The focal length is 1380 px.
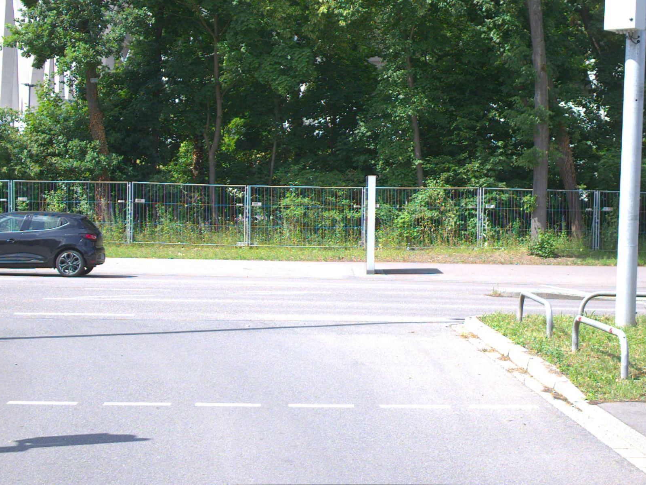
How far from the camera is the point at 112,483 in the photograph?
7.60 m

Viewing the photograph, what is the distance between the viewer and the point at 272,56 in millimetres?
42788

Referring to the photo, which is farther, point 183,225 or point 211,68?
point 211,68

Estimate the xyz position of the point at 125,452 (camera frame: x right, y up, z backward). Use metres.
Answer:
(-1.21, -1.28, -8.51)

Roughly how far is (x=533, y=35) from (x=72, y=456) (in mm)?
35066

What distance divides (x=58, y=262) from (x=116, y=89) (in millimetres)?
16804

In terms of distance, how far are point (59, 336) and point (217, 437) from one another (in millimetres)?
6432

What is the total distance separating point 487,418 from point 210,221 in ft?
113

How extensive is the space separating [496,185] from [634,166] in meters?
4.18

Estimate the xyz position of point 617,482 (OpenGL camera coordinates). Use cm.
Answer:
(169, -137, -793)

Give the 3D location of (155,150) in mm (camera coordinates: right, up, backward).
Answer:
(-5520, 3007, -45572)

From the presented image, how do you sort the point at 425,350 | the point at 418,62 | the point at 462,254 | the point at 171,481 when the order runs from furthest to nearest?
1. the point at 418,62
2. the point at 462,254
3. the point at 425,350
4. the point at 171,481

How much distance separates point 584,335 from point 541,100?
2540 cm

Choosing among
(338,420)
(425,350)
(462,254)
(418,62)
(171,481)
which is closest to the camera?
(171,481)

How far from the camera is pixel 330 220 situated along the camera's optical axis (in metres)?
42.8

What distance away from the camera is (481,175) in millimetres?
43055

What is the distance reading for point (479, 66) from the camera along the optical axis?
43.1m

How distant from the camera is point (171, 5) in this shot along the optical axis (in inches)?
1792

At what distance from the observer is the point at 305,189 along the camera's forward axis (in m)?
43.4

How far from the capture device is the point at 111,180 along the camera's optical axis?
43.6m

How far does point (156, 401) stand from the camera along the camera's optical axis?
34.7 feet

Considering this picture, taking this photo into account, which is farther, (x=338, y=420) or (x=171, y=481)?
(x=338, y=420)
